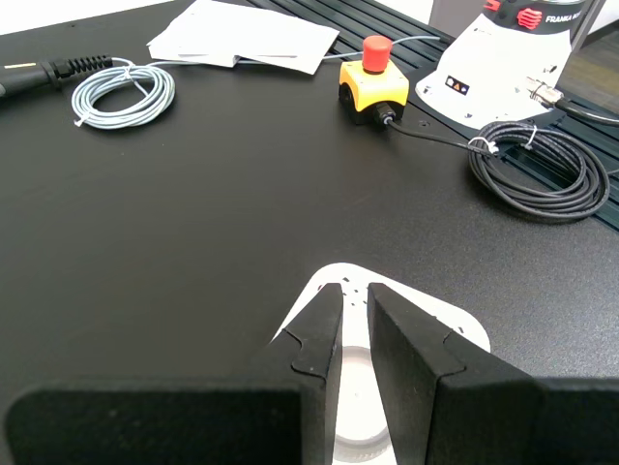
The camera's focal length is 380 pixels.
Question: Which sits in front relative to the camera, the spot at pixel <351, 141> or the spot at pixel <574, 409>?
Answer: spot at pixel <574, 409>

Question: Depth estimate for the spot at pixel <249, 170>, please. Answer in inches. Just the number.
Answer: 17.6

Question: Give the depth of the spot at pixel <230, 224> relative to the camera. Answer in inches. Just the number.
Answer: 15.4

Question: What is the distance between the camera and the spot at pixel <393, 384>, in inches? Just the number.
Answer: 3.1

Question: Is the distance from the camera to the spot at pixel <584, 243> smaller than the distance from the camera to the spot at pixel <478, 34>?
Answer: Yes.

